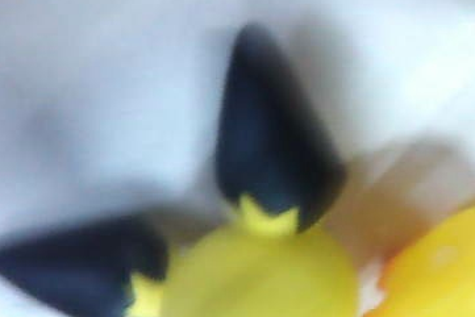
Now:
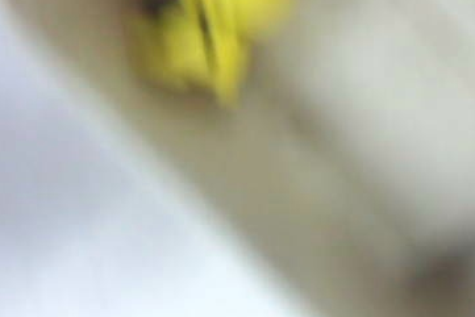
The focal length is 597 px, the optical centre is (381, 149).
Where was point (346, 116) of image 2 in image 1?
out of view
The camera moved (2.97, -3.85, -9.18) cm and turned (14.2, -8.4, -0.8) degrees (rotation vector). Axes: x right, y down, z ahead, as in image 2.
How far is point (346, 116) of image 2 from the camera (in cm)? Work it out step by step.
Match in image 1: out of view, so can't triangulate
Estimated depth ≈ 18.7 cm
